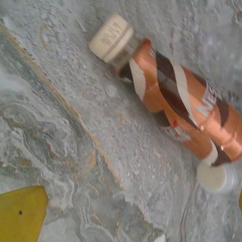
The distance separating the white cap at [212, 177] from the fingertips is fourteen centimetres.
